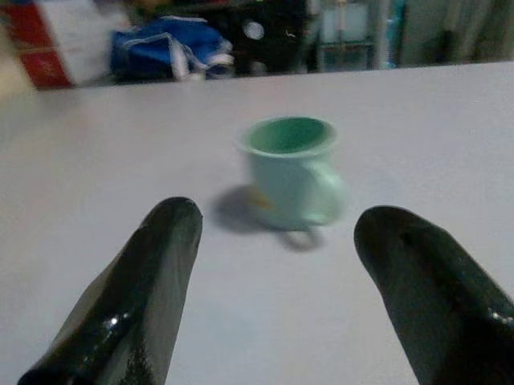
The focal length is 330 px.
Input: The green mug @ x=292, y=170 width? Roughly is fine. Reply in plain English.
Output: The green mug @ x=292, y=170: about 7 centimetres.
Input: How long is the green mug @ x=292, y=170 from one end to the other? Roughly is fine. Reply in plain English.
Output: 11 centimetres, roughly.
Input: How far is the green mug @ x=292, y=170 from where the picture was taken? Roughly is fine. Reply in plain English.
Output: Its depth is about 25 centimetres.
